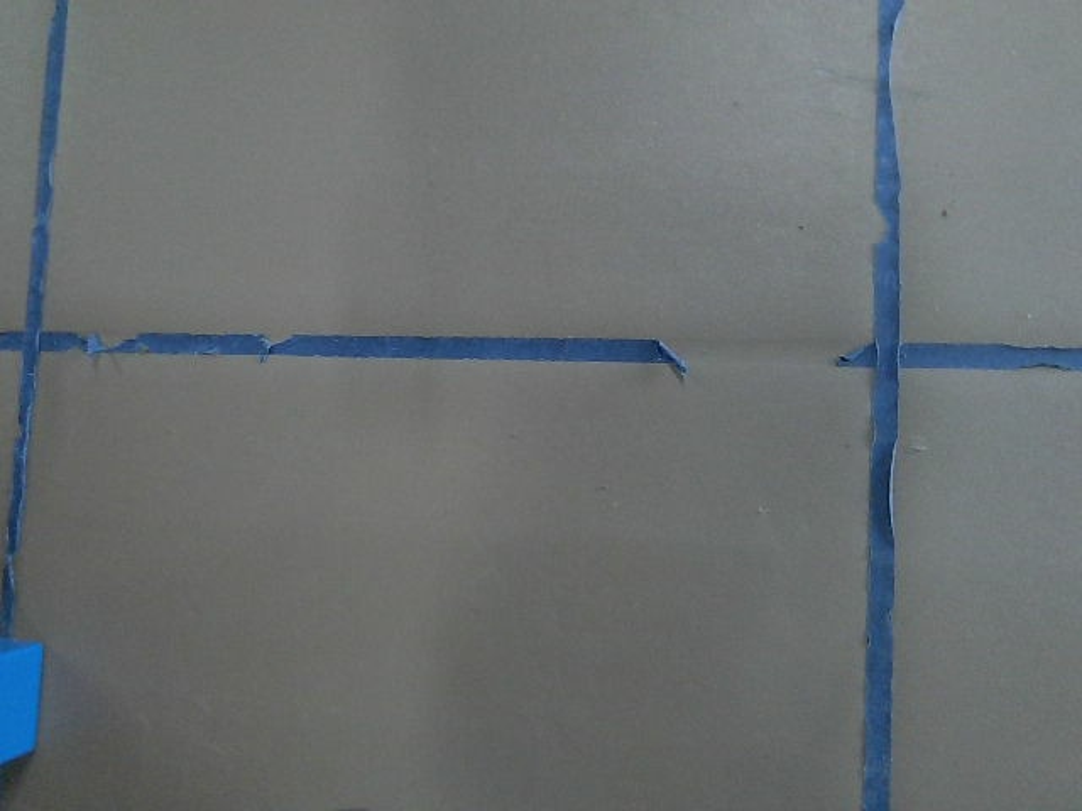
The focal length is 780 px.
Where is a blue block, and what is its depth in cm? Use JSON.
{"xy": [21, 658], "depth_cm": 35.6}
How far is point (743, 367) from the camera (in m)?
0.32
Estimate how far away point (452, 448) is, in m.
0.34
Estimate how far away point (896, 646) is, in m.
0.30
